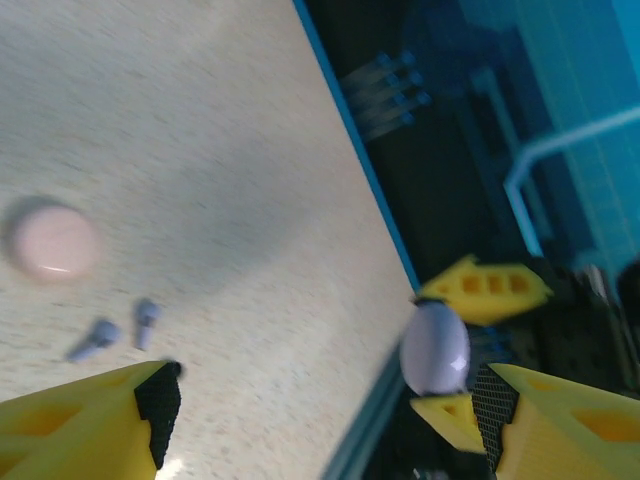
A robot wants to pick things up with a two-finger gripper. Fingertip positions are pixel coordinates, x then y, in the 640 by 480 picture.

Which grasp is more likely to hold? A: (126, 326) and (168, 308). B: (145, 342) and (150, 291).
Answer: A

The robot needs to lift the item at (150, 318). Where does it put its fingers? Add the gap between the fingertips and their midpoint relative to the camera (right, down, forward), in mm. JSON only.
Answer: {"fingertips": [[125, 329], [167, 305]], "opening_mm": 38, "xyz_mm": [-127, 57, 286]}

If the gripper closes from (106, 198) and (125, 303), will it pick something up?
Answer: No

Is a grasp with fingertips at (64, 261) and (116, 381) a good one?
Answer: No

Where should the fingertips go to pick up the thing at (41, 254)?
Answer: [[8, 202], [89, 286]]

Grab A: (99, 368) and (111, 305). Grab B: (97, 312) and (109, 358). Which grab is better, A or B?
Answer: B

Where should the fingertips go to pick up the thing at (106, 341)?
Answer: [[86, 300], [122, 371]]

